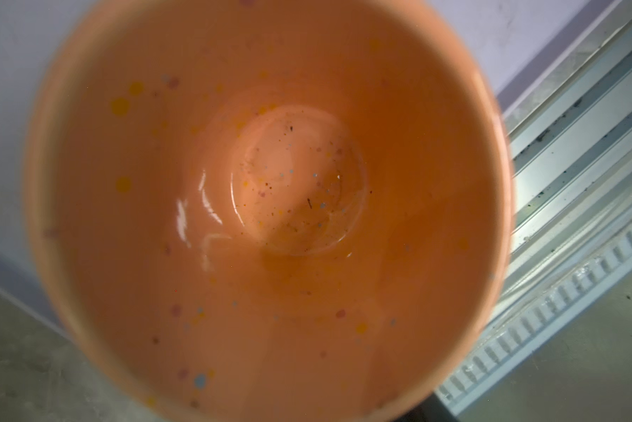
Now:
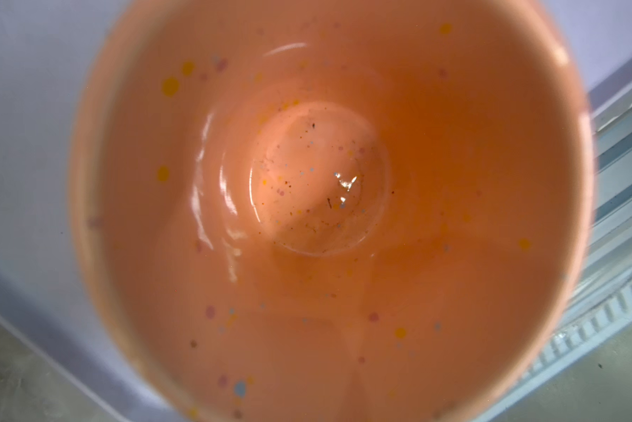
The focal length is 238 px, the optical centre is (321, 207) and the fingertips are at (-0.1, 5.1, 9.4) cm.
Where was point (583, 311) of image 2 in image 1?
[604, 241]
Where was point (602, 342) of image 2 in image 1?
[630, 271]
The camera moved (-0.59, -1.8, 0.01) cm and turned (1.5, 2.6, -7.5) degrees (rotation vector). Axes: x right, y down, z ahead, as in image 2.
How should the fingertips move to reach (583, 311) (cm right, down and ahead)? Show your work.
In image 1: (604, 241)
Lens distortion: small, but non-square pixels can throw off triangulation
Depth ≈ 16.6 cm
Right of the camera ≈ 18.4 cm
Down from the camera ≈ 6.8 cm
Offset = (right, down, depth) − fingertips = (18.4, 6.8, 16.6) − (-0.1, 5.1, 9.4) = (18.5, 1.7, 7.2) cm
Between the fingers? no
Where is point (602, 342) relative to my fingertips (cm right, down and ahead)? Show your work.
In image 1: (630, 271)
Lens distortion: small, but non-square pixels can throw off triangulation
Depth ≈ 17.2 cm
Right of the camera ≈ 20.4 cm
Down from the camera ≈ 9.1 cm
Offset = (right, down, depth) − fingertips = (20.4, 9.1, 17.2) − (-0.1, 5.1, 9.4) = (20.5, 4.0, 7.8) cm
Between the fingers? no
